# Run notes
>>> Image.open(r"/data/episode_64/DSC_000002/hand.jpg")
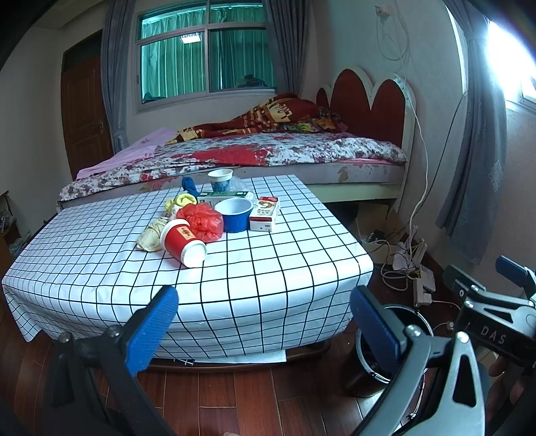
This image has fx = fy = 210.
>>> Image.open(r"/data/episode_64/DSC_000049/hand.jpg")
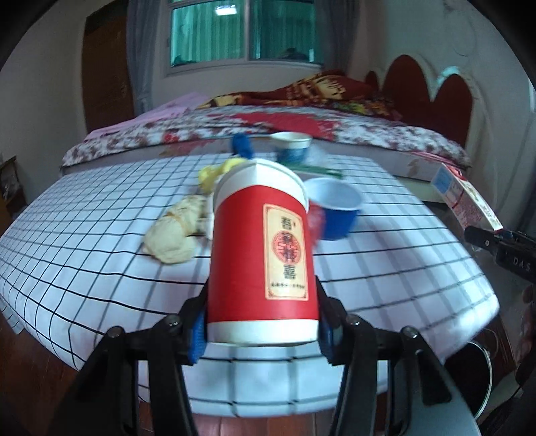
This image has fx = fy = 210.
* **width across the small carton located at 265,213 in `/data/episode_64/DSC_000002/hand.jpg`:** 5.7 centimetres
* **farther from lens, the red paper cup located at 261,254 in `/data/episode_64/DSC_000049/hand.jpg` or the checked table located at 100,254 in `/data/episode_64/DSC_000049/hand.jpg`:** the checked table
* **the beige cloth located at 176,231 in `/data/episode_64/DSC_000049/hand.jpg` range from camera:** 22.4 centimetres
